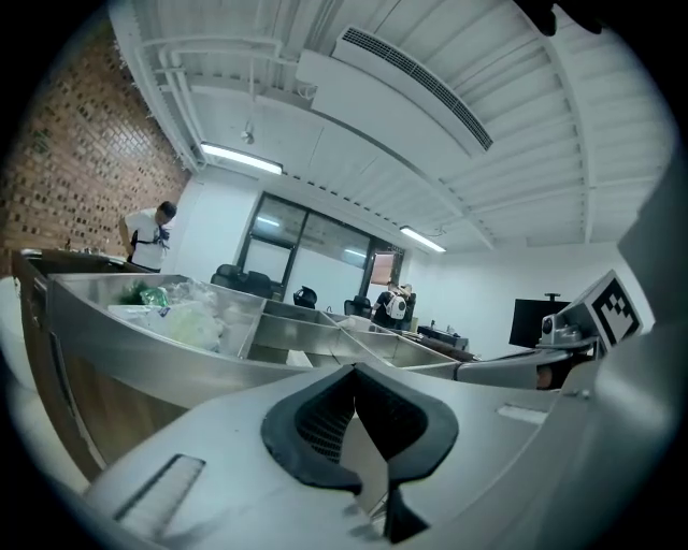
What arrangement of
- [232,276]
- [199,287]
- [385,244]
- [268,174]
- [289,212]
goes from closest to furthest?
[199,287] → [232,276] → [268,174] → [289,212] → [385,244]

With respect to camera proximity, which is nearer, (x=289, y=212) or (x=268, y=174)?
(x=268, y=174)

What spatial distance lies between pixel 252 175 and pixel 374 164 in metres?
2.063

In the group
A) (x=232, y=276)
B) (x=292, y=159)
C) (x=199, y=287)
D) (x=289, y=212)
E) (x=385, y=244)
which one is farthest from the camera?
(x=385, y=244)

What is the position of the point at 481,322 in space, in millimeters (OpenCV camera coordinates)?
(2549, 894, 2480)

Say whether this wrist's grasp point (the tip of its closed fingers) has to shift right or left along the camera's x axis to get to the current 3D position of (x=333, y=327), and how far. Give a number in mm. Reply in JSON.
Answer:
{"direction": "left", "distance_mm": 39}

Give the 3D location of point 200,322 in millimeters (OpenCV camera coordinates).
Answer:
(-239, 78, 209)

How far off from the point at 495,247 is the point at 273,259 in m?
4.324

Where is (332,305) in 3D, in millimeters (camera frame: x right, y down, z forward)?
(-272, 620, 3290)

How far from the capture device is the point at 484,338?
2340 millimetres

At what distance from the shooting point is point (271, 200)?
9.198 feet

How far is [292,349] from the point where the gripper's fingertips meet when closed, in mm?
303

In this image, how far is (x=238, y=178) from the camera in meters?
2.296

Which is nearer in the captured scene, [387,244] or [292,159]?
[292,159]

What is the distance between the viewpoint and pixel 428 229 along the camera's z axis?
3.071 meters

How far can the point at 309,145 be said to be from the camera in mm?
1761

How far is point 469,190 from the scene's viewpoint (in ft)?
5.630

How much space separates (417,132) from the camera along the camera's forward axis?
1035mm

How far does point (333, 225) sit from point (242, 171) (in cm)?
199.8

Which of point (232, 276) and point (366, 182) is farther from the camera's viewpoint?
point (366, 182)

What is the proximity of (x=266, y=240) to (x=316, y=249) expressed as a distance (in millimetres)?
977

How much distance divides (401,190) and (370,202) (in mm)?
689

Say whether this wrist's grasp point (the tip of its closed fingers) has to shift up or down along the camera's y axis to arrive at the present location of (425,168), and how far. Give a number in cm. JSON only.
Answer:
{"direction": "up", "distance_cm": 117.6}

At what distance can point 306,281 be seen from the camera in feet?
10.119

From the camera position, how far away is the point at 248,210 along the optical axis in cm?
240.7

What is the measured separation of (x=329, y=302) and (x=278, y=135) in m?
2.926

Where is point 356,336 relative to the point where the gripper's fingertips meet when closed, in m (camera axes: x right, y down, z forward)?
(0.020, 0.114, 0.316)
